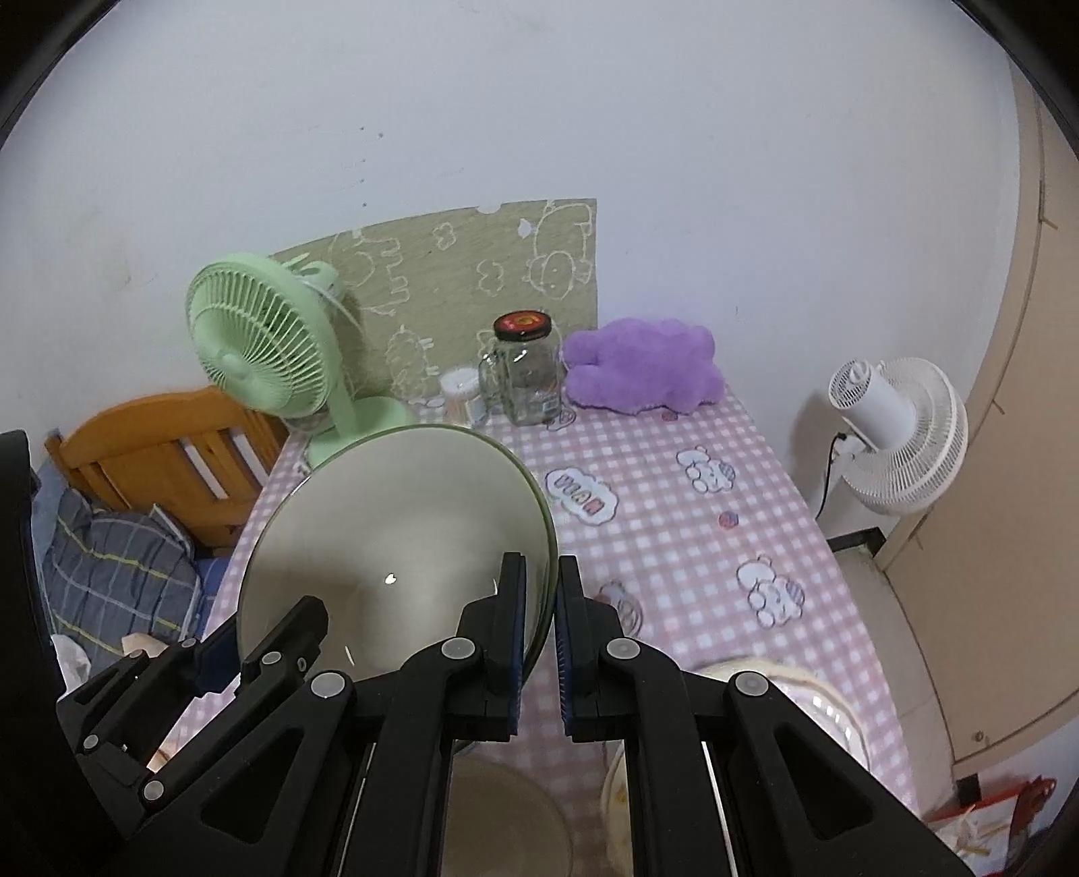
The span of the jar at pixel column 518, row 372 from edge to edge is 4 inches.
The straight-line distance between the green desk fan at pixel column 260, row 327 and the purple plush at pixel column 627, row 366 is 17 inches.
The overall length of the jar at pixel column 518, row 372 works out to 6 inches.
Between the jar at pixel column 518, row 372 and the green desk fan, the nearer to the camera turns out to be the green desk fan.
